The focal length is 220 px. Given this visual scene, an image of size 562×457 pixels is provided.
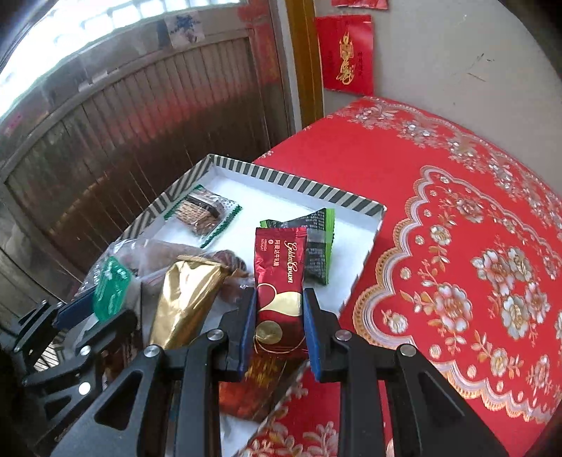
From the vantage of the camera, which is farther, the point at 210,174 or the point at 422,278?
the point at 210,174

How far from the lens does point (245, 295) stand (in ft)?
0.361

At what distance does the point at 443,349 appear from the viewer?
11.9 centimetres

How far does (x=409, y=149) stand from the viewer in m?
0.283

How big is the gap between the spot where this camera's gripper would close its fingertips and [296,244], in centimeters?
3.4

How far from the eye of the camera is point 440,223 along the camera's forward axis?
0.192 metres

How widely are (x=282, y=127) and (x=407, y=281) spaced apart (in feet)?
1.928

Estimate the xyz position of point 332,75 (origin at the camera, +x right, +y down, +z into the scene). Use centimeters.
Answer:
(16.2, -48.7, 50.1)

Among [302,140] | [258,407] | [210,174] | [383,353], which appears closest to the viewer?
[383,353]

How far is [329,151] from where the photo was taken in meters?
0.294

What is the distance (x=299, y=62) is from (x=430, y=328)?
65.5cm

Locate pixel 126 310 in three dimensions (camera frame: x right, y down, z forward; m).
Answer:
(-0.102, 0.049, 0.112)

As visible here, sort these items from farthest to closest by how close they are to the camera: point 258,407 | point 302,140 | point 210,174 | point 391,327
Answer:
point 302,140 > point 210,174 > point 391,327 > point 258,407

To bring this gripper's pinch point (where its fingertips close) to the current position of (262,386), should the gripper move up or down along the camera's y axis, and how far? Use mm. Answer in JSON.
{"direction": "down", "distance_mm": 51}

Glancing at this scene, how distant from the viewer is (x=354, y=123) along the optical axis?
0.348 metres

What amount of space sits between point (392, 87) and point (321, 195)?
50.2cm

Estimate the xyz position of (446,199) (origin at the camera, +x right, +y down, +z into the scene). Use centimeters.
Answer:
(21.4, -4.9, 21.1)

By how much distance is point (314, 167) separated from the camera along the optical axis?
273mm

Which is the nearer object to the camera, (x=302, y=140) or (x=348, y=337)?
(x=348, y=337)

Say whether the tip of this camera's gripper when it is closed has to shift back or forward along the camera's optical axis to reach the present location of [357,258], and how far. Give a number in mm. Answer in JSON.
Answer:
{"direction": "forward", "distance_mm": 51}

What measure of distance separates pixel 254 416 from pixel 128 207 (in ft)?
1.409

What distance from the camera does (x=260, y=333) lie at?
0.108 meters

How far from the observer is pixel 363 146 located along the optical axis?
296mm

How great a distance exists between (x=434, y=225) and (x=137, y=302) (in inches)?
11.32

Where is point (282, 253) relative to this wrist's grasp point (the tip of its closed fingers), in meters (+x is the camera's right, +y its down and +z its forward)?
(0.001, -0.026, 0.003)

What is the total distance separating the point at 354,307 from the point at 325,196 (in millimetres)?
103
